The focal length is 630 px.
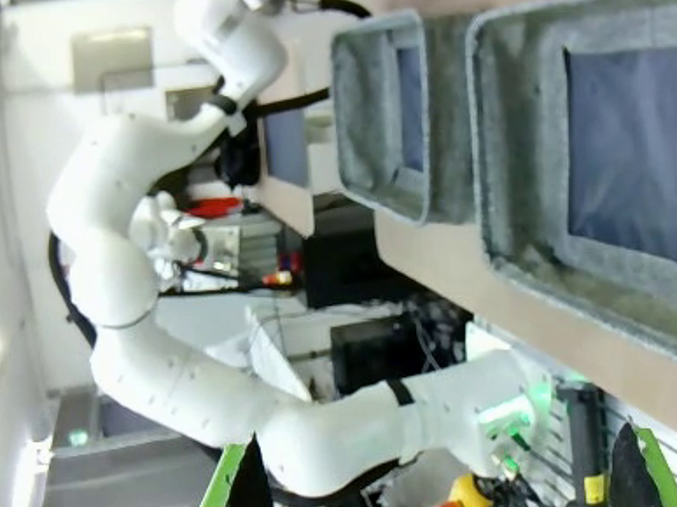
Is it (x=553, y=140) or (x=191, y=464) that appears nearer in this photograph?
(x=553, y=140)

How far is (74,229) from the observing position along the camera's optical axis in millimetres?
757

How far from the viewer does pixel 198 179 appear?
228.53 inches

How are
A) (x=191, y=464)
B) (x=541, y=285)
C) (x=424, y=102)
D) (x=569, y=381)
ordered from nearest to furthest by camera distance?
(x=541, y=285) < (x=424, y=102) < (x=569, y=381) < (x=191, y=464)

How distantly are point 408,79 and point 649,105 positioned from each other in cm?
42.7

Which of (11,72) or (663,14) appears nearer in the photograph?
(663,14)

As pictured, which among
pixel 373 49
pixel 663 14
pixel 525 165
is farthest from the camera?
pixel 373 49

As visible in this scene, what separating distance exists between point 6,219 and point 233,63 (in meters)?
5.33

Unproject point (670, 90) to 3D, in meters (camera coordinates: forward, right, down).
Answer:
(0.399, 0.231, -0.118)

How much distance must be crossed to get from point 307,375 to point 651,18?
117.41 inches

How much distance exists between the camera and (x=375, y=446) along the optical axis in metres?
0.82

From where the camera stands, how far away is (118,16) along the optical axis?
18.864ft

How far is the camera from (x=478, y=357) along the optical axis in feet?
3.18

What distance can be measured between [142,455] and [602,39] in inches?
207.52

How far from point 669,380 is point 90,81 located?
20.493 ft

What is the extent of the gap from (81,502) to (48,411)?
150.3 cm

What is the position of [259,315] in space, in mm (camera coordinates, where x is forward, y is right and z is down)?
(2724, -338, 263)

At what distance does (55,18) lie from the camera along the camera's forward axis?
5535 mm

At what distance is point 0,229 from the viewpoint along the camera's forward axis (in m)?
5.12

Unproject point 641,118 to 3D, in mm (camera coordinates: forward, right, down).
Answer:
(436, 224, -104)

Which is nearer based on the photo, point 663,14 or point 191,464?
point 663,14

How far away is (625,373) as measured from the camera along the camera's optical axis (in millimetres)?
493

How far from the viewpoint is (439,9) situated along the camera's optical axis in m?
0.72
